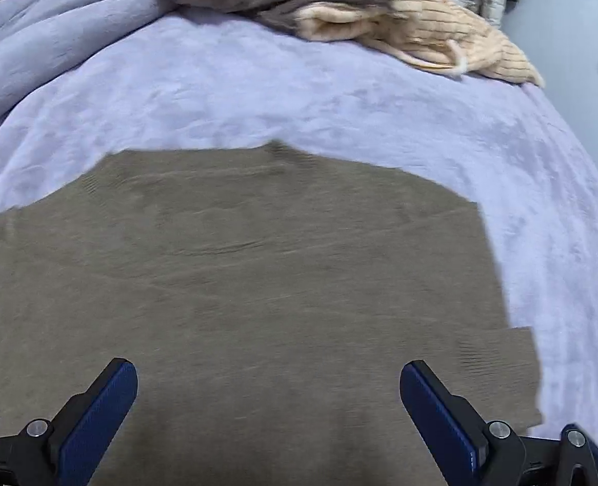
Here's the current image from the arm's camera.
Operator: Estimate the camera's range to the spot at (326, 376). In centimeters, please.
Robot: About 17.2 centimeters from the camera.
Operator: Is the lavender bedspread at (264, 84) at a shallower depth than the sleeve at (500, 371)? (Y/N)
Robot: N.
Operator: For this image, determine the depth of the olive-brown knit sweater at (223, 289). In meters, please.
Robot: Its depth is about 0.190 meters.
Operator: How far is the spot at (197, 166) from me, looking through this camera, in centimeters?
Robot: The depth is 23.5 centimeters.
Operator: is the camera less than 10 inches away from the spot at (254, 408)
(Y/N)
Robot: Y.
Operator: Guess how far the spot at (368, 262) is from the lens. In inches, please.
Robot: 8.7 inches from the camera.
